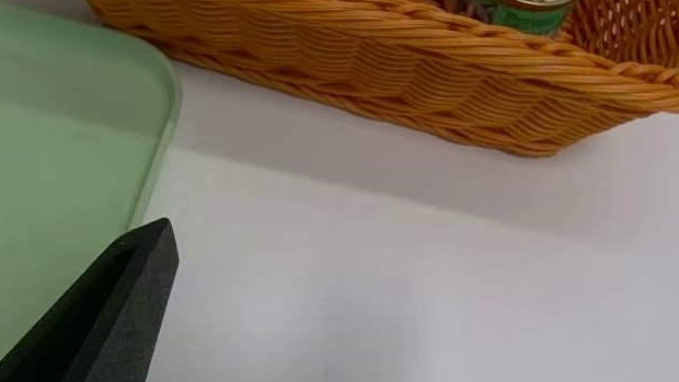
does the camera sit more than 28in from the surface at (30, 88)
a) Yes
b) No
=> b)
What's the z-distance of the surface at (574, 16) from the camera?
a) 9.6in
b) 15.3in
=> b)
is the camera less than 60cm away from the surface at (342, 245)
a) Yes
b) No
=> a)
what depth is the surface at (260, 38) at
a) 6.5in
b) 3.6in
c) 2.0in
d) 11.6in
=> d)
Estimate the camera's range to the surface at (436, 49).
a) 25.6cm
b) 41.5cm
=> a)
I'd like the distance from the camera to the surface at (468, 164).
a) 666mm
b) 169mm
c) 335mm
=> c)
